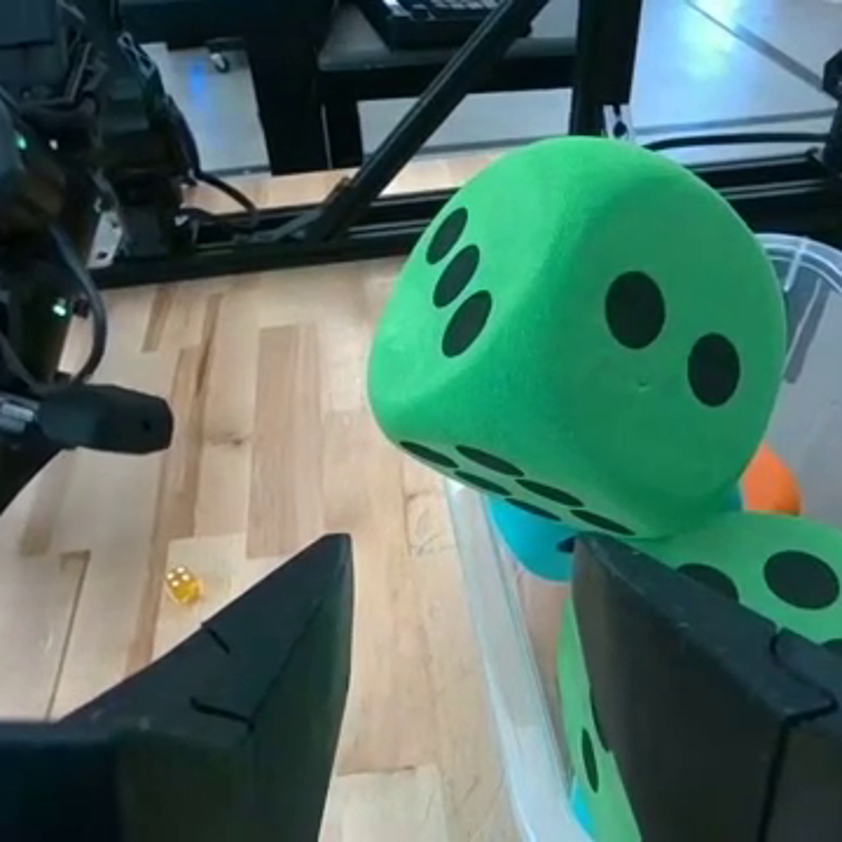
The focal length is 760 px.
claw alignment to the tiny yellow die seen at [183, 583]: left by 0.124 m; down by 0.156 m
forward distance from the gripper tips along the approach axis to the tiny yellow die seen at [183, 583]: 0.248 m
